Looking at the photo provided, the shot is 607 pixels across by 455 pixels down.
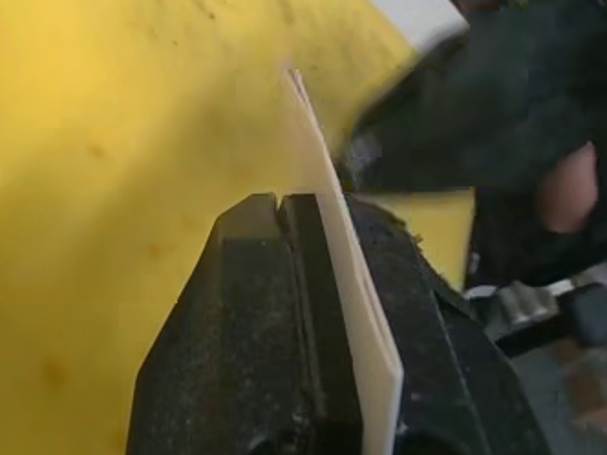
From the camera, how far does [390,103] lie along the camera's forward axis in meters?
0.127

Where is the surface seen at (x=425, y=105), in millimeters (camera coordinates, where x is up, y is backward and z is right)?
(21, -123, 21)

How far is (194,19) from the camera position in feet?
0.754

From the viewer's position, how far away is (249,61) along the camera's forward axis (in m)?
0.247

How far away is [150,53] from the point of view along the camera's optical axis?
0.657ft

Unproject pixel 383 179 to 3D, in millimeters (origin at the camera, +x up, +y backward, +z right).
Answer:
(8, -124, 13)

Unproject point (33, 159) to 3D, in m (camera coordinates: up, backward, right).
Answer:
(0.014, -0.147, -0.057)

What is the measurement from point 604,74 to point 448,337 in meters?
0.100

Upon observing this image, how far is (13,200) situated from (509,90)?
0.097 m

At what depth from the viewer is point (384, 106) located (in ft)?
0.418

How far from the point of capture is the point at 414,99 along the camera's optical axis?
0.406 feet

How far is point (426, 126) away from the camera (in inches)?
4.86

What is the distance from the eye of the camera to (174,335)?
0.211ft

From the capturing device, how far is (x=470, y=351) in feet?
0.215
